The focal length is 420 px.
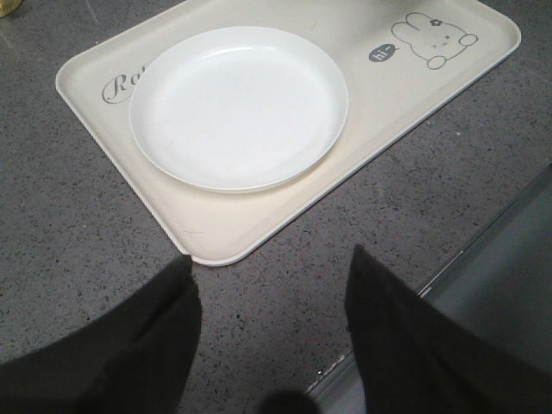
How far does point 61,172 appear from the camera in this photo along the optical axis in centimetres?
34.8

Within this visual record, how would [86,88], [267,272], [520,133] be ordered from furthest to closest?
1. [86,88]
2. [520,133]
3. [267,272]

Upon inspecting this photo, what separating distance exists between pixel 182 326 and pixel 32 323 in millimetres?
241

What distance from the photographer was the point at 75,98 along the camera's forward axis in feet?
1.272

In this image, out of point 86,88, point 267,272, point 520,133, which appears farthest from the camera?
point 86,88

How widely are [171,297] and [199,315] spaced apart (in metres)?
0.020

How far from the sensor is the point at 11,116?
0.383 m

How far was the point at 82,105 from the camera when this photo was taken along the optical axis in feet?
1.258

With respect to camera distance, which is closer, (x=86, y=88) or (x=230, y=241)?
(x=230, y=241)

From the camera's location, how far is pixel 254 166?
1.114ft

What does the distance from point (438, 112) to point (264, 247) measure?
192 mm

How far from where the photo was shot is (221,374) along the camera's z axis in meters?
0.261

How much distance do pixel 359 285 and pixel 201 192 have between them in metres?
0.234

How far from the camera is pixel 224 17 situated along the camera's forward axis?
0.443 metres

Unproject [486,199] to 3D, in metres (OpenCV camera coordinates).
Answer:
(0.157, 0.009, 0.318)

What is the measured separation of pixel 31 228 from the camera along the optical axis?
0.321 meters

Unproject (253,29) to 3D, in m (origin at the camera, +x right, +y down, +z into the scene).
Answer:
(-0.023, -0.154, 0.413)

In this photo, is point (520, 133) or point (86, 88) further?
point (86, 88)

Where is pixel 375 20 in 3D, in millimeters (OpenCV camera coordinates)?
(100, -169, 430)

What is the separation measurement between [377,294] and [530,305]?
0.230m

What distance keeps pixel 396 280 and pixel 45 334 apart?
0.264 metres

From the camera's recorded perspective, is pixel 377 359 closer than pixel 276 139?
Yes

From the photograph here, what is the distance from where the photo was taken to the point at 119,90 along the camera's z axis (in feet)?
1.288
